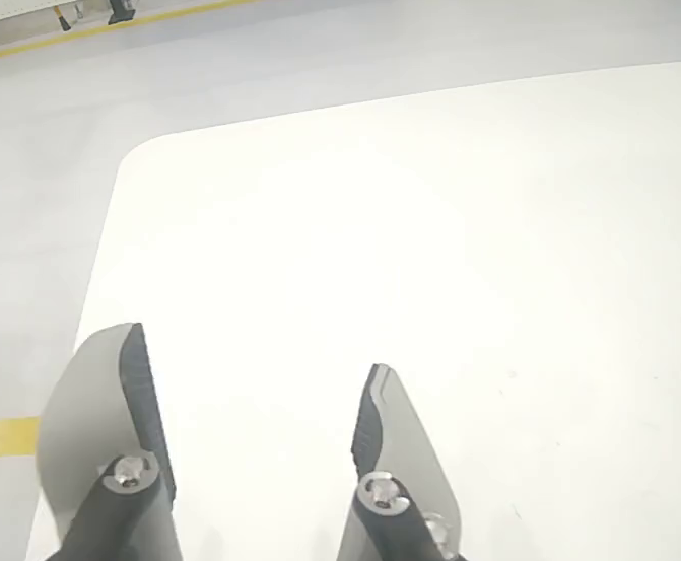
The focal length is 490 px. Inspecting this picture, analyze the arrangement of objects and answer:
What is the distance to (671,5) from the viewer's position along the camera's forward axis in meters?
2.342

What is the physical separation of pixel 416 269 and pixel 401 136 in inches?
7.21

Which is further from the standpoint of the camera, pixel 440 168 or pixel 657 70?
pixel 657 70

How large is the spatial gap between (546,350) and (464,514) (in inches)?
5.02

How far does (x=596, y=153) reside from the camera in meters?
0.479

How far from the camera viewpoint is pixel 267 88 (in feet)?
7.070

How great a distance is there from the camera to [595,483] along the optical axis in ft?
0.872

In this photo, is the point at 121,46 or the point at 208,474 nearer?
the point at 208,474

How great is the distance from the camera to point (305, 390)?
313 millimetres

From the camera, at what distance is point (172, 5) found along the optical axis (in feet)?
9.865

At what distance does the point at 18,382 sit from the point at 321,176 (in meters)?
1.079

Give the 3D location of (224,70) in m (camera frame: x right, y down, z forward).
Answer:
(-0.522, -0.933, 2.319)

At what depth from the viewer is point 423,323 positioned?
0.350 meters

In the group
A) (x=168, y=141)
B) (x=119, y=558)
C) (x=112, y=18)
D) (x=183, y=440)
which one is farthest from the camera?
(x=112, y=18)

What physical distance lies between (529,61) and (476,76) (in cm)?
21.4

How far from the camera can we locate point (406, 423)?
114mm

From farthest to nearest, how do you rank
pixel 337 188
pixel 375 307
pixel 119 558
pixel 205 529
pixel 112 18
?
pixel 112 18
pixel 337 188
pixel 375 307
pixel 205 529
pixel 119 558

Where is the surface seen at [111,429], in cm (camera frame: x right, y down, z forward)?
(-5.0, 3.2, 9.8)

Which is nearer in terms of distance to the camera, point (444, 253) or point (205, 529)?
point (205, 529)

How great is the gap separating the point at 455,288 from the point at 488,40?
7.074 feet

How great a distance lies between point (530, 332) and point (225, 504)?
226mm

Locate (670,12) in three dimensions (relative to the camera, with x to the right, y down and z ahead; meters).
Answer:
(1.320, -1.068, 2.297)

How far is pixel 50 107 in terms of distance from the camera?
2276 mm
